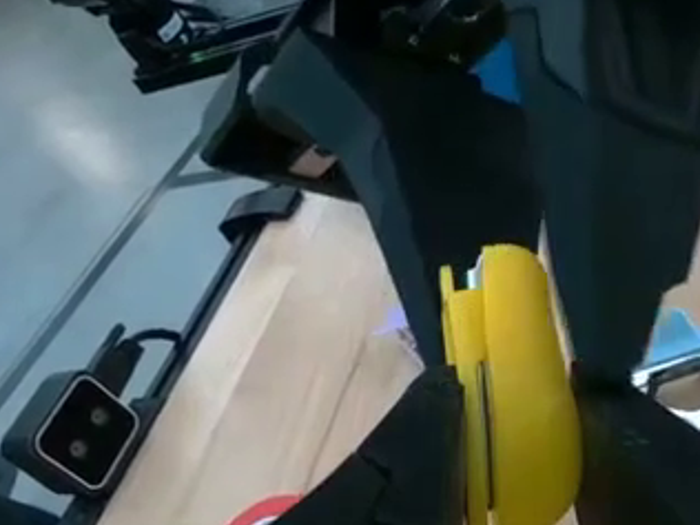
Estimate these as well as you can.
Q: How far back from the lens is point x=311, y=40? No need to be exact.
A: 14 cm.
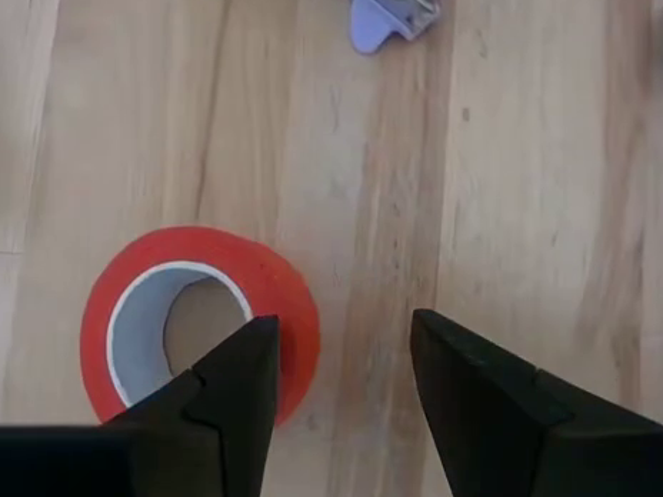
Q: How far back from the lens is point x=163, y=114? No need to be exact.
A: 13 cm.
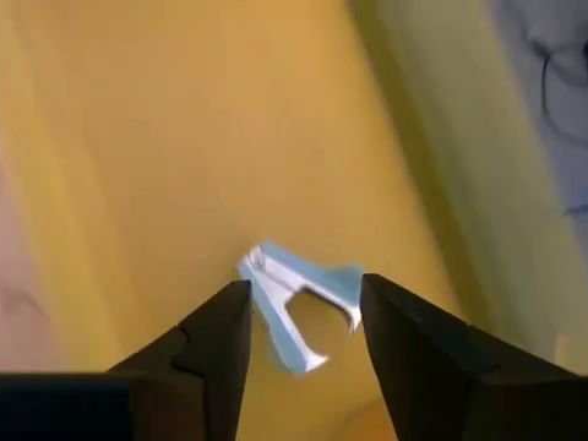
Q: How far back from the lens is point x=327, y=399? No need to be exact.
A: 18 cm.
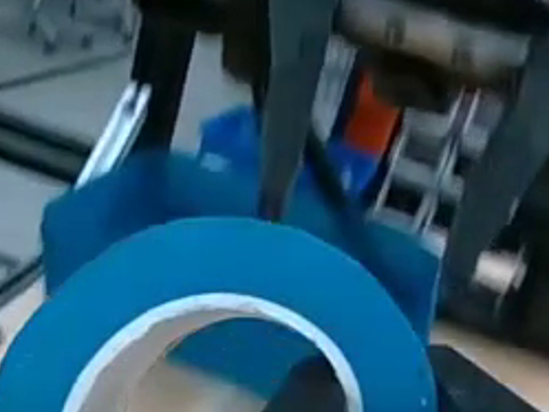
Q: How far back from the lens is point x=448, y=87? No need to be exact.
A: 21 cm.
